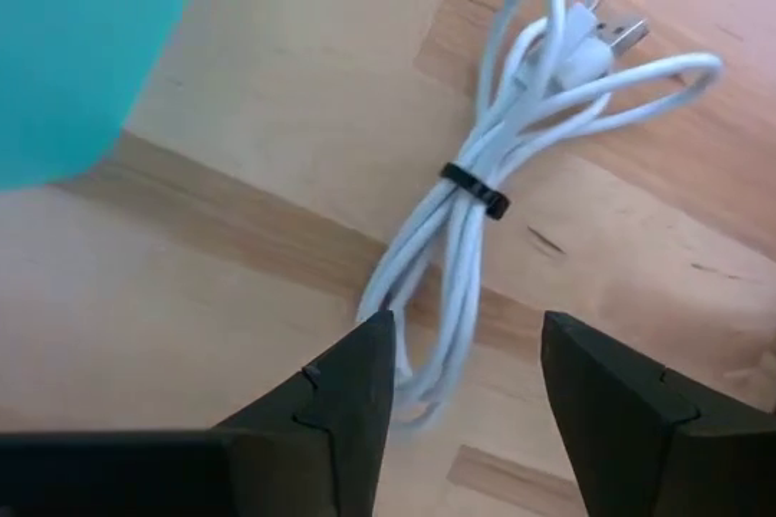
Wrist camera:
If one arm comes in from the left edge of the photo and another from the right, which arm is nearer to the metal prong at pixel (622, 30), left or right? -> right
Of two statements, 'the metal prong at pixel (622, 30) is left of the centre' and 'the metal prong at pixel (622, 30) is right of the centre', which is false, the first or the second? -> the first
